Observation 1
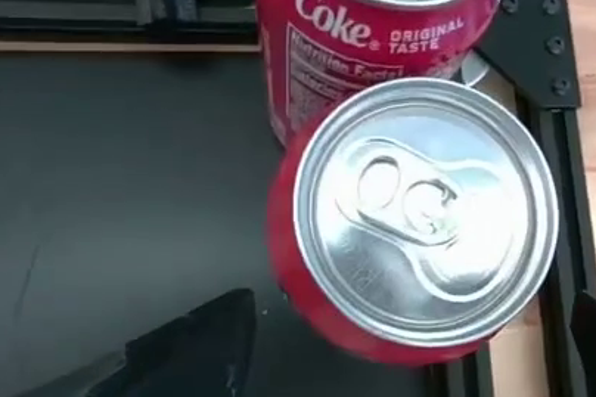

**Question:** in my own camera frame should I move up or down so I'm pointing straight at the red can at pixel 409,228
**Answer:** up

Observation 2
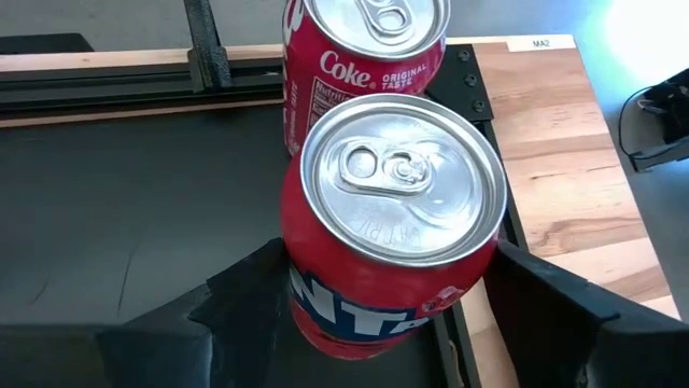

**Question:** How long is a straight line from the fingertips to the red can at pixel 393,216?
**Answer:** 0.03 metres

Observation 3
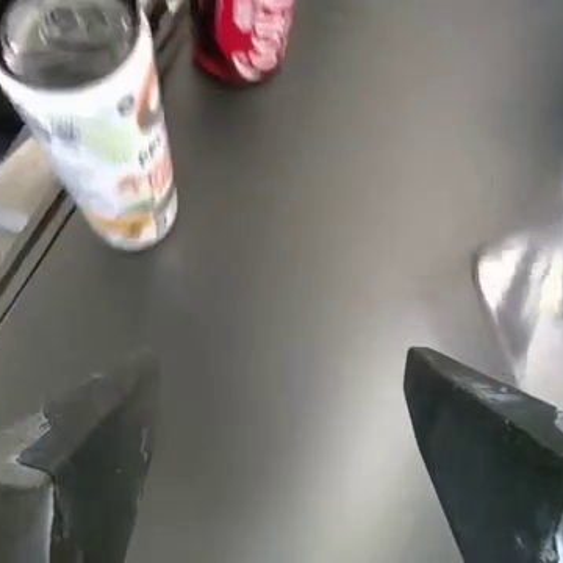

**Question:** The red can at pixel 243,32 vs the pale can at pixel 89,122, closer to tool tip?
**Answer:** the pale can

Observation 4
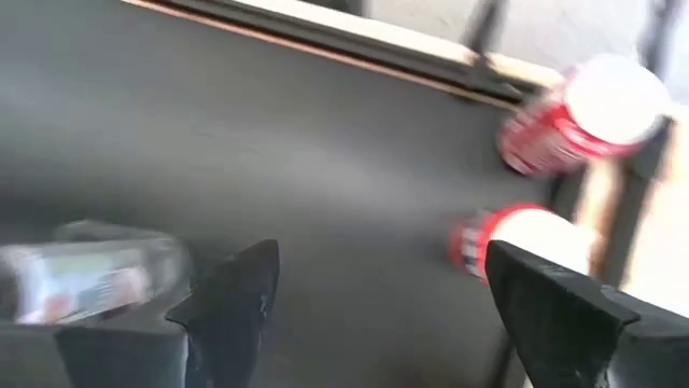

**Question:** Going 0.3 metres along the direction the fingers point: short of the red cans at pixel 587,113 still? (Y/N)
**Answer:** N

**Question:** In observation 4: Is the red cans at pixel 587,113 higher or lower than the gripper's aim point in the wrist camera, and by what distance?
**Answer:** 0.03 metres up

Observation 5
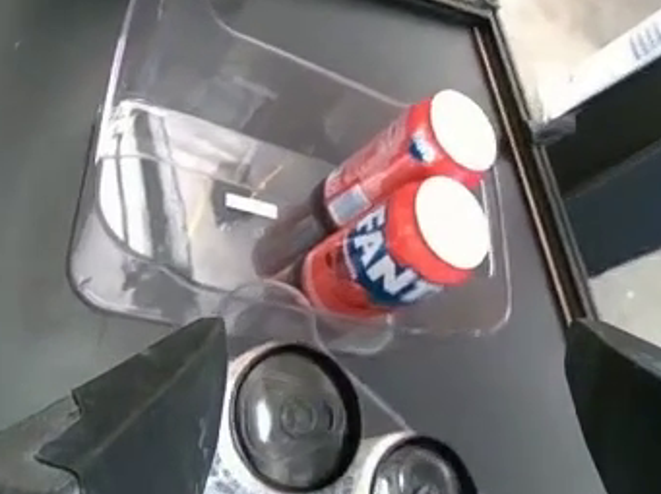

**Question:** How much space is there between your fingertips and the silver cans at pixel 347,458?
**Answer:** 0.14 metres

